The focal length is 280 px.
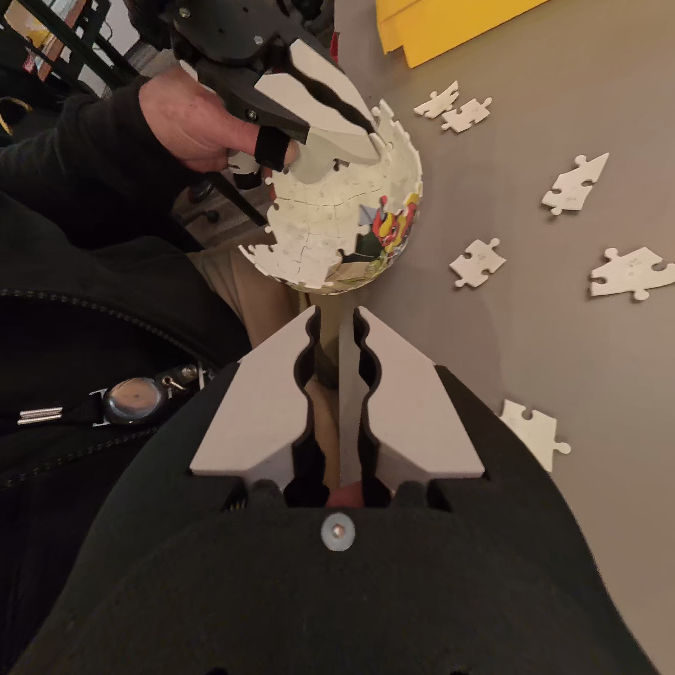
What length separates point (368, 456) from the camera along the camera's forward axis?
75 mm

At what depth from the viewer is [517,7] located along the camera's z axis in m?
0.248

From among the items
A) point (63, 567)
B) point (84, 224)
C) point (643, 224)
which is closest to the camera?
point (63, 567)

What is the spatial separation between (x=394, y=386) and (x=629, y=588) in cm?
15.6

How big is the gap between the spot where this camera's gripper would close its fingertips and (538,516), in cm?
11.6

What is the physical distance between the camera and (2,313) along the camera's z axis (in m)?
0.148

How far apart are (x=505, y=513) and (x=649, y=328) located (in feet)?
0.553

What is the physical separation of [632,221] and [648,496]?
0.152 metres

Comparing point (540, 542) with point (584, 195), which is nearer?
point (540, 542)

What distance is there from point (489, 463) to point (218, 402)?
71 millimetres

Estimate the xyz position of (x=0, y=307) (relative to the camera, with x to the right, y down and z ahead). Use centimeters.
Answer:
(-17.6, -1.6, 14.8)

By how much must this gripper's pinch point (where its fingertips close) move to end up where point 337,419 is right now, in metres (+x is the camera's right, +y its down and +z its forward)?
(-0.001, 0.082, 0.080)

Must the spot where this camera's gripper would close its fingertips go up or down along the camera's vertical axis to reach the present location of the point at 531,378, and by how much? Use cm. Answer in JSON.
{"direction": "down", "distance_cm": 3.9}

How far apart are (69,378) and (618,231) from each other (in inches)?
13.12

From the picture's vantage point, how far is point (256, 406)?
0.078 m

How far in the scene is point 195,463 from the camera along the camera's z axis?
0.211ft

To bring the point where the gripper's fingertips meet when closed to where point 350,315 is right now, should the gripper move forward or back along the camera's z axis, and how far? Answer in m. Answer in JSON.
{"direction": "forward", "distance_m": 0.090}

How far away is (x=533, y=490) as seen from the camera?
0.060 metres

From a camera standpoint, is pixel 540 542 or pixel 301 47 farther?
pixel 301 47

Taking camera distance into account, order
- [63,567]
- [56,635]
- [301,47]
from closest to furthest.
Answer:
[56,635]
[63,567]
[301,47]

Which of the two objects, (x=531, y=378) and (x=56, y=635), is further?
(x=531, y=378)

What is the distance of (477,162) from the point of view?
22.9 cm

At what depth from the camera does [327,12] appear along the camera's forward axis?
177.6cm

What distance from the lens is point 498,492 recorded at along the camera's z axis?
6.0cm

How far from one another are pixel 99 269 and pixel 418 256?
22.7 centimetres

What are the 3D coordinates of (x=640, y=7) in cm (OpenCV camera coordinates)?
(22.0, -23.9, 20.5)

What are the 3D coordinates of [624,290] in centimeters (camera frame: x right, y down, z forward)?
(16.1, -2.6, 15.9)
